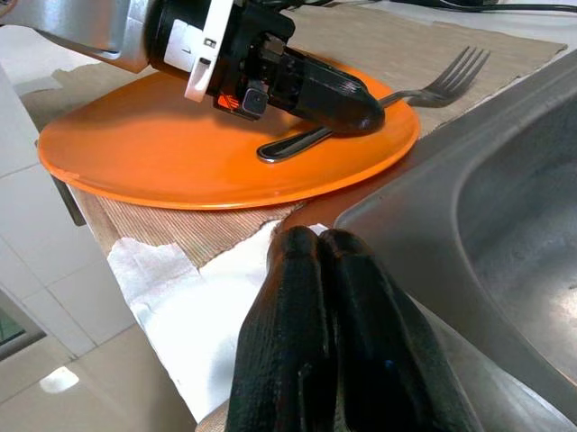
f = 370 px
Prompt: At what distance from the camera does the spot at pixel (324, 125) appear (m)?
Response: Somewhere near 0.223 meters.

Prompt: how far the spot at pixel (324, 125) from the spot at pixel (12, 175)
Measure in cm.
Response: I'd say 72.6 centimeters.

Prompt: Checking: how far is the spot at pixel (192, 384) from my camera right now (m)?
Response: 0.129 meters, roughly.

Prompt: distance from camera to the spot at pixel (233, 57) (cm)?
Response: Depth: 18.4 centimeters.

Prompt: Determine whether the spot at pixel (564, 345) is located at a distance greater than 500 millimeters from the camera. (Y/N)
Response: N

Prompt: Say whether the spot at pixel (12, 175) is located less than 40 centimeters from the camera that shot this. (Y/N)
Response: N

